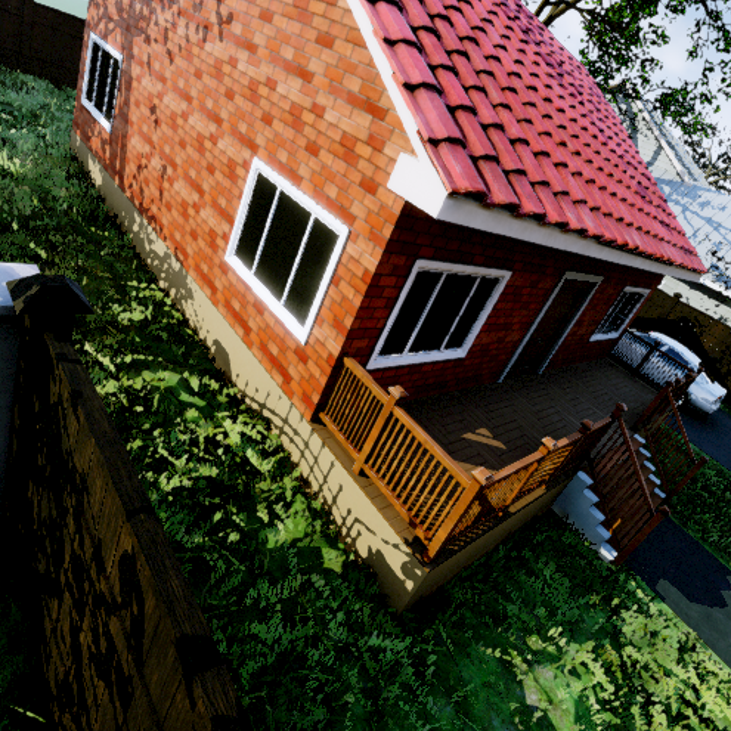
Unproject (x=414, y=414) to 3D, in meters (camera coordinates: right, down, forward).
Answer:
(0.67, 0.63, 6.34)

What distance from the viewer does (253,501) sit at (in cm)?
515

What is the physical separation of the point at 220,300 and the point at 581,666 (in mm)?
6059

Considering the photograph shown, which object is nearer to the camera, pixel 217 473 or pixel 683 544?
pixel 217 473

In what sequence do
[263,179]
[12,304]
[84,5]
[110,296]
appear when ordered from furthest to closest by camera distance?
[84,5], [110,296], [263,179], [12,304]

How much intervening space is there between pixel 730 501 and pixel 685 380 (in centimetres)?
270

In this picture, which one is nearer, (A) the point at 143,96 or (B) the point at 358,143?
(B) the point at 358,143

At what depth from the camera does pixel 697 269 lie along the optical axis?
9766 millimetres

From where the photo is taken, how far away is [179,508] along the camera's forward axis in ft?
15.0

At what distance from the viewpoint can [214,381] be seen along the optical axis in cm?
640

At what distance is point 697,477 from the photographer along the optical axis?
9.85m

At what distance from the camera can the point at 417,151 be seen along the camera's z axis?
3.61 m

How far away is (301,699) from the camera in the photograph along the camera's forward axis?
3.80 metres

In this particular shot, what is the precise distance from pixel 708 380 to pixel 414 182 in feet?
46.5

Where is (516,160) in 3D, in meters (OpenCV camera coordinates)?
(1.47, -2.01, 4.40)

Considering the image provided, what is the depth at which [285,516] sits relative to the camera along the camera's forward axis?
16.5ft

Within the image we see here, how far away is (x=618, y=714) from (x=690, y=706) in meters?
1.22

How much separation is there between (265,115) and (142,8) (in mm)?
4474

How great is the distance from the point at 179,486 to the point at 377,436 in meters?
1.93

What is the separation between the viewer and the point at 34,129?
11.3m

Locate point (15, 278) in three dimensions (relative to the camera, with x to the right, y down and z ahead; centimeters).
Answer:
(-197, -50, 277)

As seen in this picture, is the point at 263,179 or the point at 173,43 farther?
the point at 173,43

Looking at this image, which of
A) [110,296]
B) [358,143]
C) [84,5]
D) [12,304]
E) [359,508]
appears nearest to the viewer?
[12,304]
